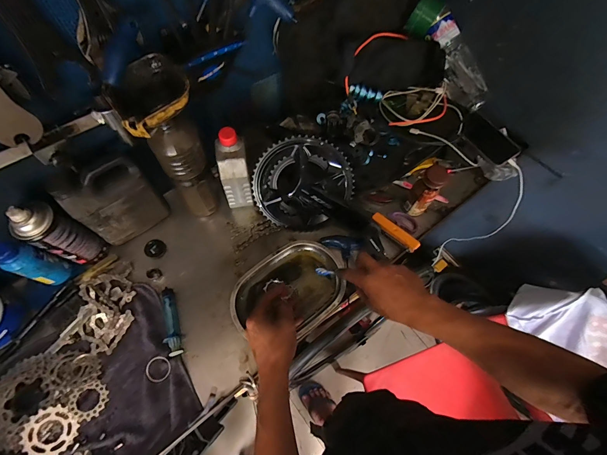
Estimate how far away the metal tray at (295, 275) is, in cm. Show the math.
Endpoints: (232, 290), (345, 290)
Actual size ≈ 21.8 cm
Size in the image = 345 − 232 = 113 px
Focal length ≈ 310 px
Distance from the camera = focal length × actual size / size in the image = 310 × 21.8 / 113 = 59.8 cm
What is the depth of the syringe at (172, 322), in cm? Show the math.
Endpoints: (165, 287), (174, 356)
Actual size ≈ 12.7 cm
Size in the image = √((174 − 165)² + (356 − 287)²) = 70 px
Distance from the camera = focal length × actual size / size in the image = 310 × 12.7 / 70 = 56.2 cm
